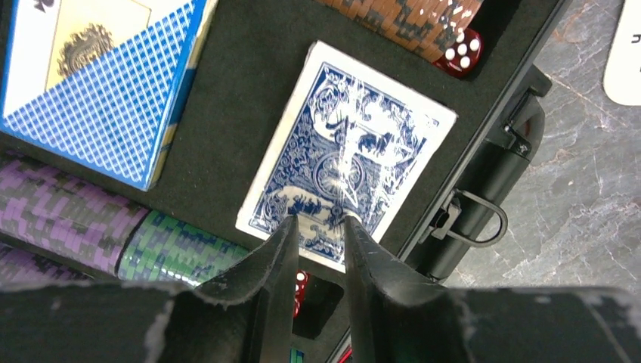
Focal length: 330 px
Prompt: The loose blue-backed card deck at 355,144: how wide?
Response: ~2.6 in

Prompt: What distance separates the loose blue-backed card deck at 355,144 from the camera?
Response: ~5.5 in

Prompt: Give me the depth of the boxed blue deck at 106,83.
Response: ~5.0 in

